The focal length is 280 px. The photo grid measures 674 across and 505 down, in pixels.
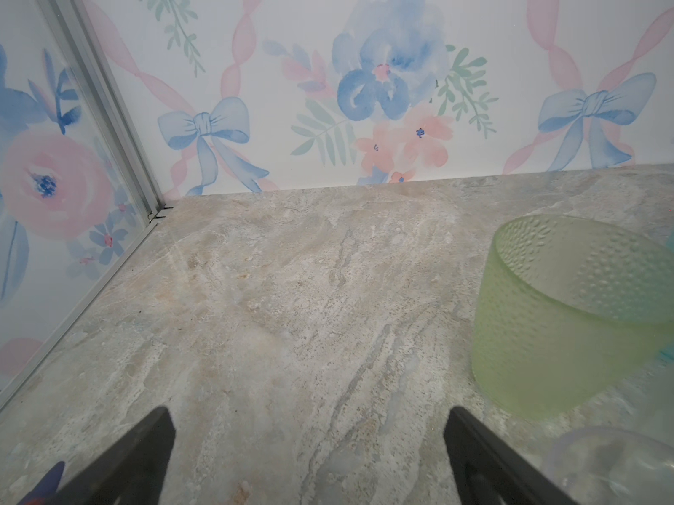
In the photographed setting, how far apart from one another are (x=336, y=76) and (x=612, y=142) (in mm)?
432

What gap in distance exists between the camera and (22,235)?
27.6cm

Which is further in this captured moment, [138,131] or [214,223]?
[138,131]

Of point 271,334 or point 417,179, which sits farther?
point 417,179

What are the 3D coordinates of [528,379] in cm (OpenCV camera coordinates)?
(10.1, 6.4, 15.9)

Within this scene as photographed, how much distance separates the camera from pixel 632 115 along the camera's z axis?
457mm

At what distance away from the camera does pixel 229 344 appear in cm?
23.0

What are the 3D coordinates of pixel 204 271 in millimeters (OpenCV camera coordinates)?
(-149, 20, 306)

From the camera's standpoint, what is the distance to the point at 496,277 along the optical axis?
15.0 centimetres

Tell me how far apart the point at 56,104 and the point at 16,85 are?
4.2cm

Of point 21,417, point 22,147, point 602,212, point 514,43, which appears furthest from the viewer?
point 514,43

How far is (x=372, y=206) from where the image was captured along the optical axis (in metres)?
0.40

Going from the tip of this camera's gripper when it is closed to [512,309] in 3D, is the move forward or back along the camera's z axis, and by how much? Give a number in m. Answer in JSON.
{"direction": "forward", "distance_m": 0.052}

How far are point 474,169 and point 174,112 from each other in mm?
479

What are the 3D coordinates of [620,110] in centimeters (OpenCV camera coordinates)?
(40.5, -19.1, 45.3)

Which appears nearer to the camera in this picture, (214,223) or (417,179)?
(214,223)

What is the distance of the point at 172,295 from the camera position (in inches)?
10.92

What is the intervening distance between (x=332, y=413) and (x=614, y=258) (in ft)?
0.58

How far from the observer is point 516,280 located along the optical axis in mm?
138

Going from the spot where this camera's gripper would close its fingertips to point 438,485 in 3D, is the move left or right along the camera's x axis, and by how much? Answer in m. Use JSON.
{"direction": "right", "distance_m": 0.064}

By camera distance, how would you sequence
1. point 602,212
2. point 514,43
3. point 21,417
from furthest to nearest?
point 514,43 → point 602,212 → point 21,417

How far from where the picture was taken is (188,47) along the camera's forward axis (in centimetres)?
37.3

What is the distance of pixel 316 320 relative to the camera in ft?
0.82

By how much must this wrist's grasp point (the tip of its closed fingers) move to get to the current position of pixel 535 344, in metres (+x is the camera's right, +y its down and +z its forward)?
(0.103, -0.012, 0.051)

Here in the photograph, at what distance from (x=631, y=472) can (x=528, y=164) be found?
428mm

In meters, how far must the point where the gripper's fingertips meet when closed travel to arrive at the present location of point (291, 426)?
0.10

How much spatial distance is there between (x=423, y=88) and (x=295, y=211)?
24.5cm
